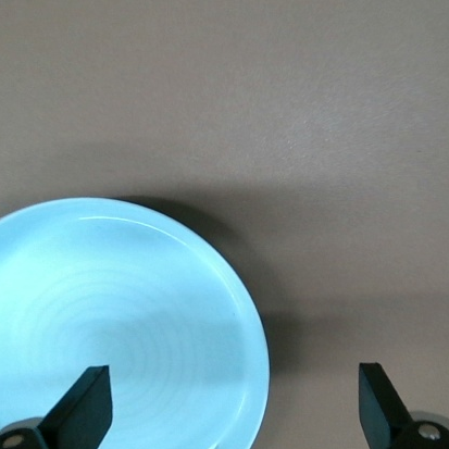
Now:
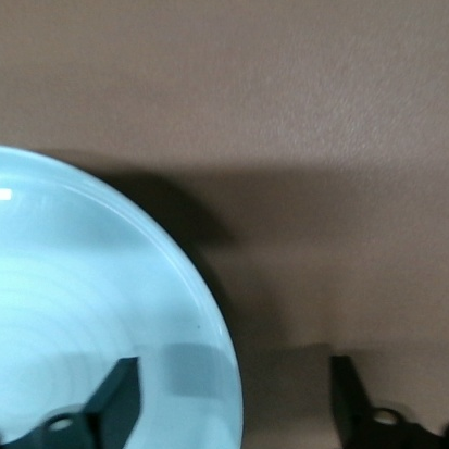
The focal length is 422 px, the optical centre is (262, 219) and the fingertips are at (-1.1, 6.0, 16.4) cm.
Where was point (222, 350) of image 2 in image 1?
[251, 323]
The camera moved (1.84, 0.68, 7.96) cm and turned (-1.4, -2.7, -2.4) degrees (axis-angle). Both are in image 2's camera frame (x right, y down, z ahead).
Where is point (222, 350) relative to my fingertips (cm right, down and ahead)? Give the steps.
In image 1: (251, 323)
Lens distortion: small
Without the rotation = (251, 323) rotated by (1.4, 2.7, 2.4) degrees = (267, 312)
Parallax in x = 267 - 222 = 45 px
Pixels from centre = 267 - 262 = 5 px
Depth = (focal length × move right - pixels from centre × move ahead) / parallax = (422 × 1.84 - 5 × 7.96) / 45 = (776.48 - 39.8) / 45 = 736.68 / 45 = 16.4 cm
Right of the camera = (x - centre x) × depth / focal length = (222 - 262) × 16.4 / 422 = -1.6 cm
Down from the camera = (y - centre y) × depth / focal length = (350 - 219) × 16.4 / 422 = 5.1 cm
From the fingertips = (right, down, depth) - fingertips = (-1.6, 5.1, 16.4) - (-1.1, 6.0, 16.4) = (-0.5, -0.9, 0.0) cm
Between the fingers? yes
